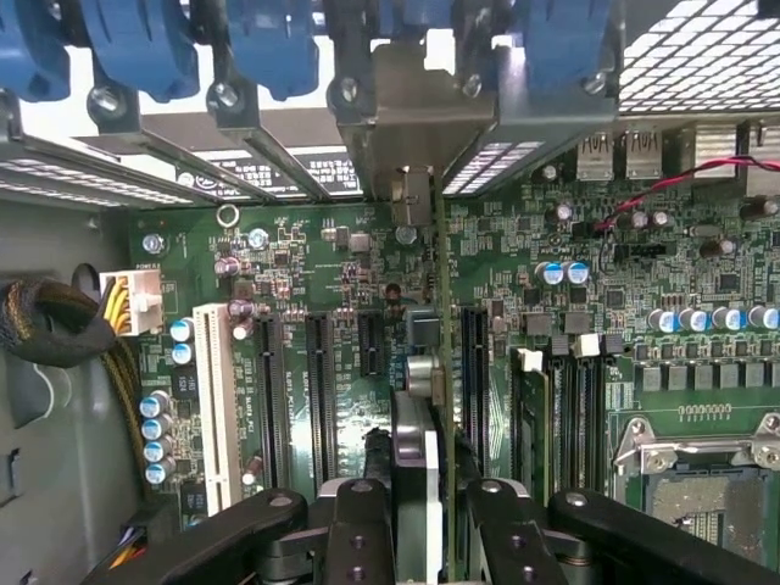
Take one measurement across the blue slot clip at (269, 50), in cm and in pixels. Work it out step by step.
Physical size ≈ 1.2 cm
Opposite edges: (232, 50), (318, 50)
Size in pixels = 318 - 232 = 86 px
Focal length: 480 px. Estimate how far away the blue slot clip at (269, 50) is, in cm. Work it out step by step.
Depth = focal length * physical size / size in pixels = 480 * 1.2 / 86 = 6.7 cm
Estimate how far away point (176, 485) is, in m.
0.195
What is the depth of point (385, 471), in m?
0.121
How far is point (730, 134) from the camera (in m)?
0.159
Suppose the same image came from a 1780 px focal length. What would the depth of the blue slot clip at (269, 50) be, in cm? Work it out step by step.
Depth = focal length * physical size / size in pixels = 1780 * 1.2 / 86 = 24.8 cm
